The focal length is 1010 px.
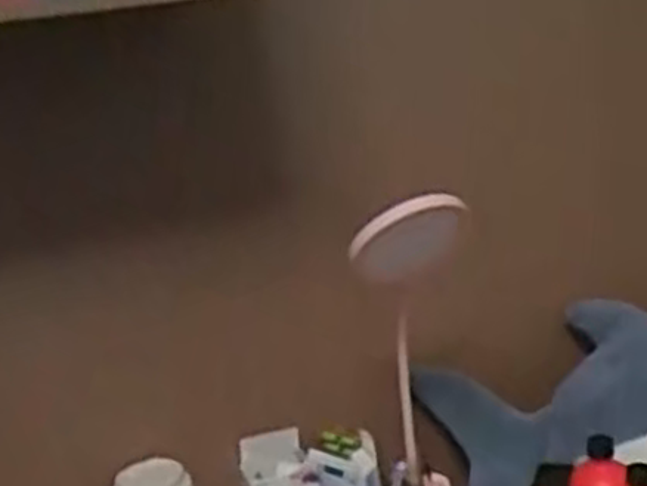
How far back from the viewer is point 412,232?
101.8cm

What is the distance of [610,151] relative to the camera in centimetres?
183.4

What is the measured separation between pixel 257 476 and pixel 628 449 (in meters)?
0.429

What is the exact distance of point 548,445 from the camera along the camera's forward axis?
1277 mm

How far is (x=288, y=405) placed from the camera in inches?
52.78

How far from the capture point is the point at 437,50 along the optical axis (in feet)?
5.425

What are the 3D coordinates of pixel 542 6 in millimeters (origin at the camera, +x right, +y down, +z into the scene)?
(390, -420, 1773)

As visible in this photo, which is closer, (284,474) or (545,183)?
(284,474)

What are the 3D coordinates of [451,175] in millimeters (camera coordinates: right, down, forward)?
(214, -114, 1679)

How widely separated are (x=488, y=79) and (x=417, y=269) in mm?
771

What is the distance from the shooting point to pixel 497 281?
1.711 m

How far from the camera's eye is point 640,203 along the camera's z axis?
1.842 m

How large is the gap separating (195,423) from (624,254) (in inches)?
36.94

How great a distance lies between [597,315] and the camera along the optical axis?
1360 mm

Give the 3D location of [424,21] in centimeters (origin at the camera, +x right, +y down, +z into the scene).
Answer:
(16.6, -36.3, 163.7)

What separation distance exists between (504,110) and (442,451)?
721mm

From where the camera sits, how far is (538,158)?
69.47 inches

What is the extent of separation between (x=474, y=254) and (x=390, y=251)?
27.18 inches

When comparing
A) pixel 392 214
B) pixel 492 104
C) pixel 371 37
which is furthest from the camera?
pixel 492 104

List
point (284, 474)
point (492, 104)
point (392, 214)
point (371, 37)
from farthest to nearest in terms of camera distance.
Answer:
point (492, 104)
point (371, 37)
point (284, 474)
point (392, 214)

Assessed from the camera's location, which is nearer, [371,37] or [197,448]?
[197,448]

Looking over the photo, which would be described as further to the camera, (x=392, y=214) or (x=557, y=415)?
(x=557, y=415)

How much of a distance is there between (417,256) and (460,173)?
675mm
